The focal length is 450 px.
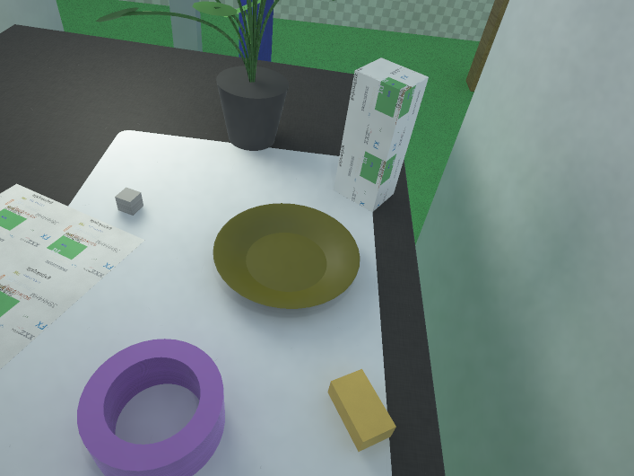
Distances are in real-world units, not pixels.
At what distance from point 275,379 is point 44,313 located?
0.253 metres

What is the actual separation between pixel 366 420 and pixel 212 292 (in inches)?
8.84

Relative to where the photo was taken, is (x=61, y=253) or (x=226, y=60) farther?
(x=226, y=60)

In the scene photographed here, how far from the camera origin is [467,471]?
2.550 ft

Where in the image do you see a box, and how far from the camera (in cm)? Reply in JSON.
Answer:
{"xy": [377, 131], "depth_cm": 57.5}

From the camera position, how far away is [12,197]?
58.6 cm

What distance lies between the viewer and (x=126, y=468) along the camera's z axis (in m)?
0.326

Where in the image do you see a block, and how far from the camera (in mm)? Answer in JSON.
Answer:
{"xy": [360, 409], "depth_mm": 407}

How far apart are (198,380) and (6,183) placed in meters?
0.435

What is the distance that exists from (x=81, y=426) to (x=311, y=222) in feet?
1.156

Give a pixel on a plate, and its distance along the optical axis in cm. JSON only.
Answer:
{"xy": [286, 256], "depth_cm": 56.2}

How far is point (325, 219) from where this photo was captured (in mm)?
598

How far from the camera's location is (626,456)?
1.418 feet

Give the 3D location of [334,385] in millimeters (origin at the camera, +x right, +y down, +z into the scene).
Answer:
(16, 140, 421)

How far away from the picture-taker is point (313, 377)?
1.475 feet

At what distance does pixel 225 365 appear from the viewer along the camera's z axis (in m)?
0.447

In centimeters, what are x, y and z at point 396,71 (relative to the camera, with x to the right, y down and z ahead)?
(10.0, -20.7, 56.3)

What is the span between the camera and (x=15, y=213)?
56.6cm

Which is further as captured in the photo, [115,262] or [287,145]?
[287,145]

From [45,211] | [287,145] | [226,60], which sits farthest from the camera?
[226,60]
